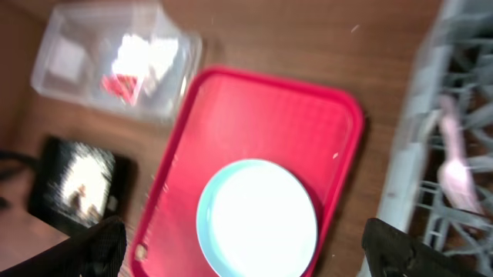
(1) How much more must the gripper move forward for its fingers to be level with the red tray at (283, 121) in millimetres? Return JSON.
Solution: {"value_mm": 292}
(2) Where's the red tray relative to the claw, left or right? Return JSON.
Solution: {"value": "right"}
